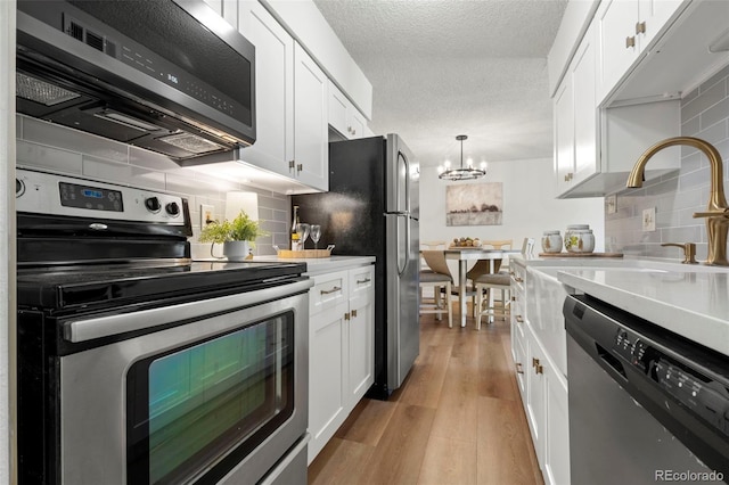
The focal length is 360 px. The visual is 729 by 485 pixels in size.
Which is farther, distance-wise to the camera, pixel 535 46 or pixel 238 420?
pixel 535 46

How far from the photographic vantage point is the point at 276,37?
5.78ft

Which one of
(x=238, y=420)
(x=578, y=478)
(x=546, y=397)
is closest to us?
(x=578, y=478)

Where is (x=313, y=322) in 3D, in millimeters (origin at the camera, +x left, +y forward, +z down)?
(212, 1494, 336)

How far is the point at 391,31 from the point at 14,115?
8.07 ft

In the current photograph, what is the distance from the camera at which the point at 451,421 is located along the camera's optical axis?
6.42 ft

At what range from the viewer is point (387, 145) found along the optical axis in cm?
225

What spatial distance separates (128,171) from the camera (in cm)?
135

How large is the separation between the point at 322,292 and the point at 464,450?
39.8 inches

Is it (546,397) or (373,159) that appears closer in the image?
(546,397)

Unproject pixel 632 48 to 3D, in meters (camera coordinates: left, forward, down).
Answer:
(-1.00, 1.33, -0.72)

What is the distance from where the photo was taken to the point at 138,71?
99cm

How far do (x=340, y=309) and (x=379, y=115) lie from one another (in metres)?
2.98

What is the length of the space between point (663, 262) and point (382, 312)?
4.65 ft

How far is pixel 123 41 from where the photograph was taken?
38.1 inches

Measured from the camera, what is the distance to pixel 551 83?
8.77 feet

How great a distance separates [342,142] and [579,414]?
1983 mm

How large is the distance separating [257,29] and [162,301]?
4.57ft

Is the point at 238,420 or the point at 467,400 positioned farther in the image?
the point at 467,400

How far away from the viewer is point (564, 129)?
2410 millimetres

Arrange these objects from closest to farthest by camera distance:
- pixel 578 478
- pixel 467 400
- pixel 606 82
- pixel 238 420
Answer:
pixel 578 478
pixel 238 420
pixel 606 82
pixel 467 400

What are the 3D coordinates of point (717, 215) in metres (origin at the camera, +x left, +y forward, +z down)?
(-1.16, 1.18, -0.09)

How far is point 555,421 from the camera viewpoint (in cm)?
113
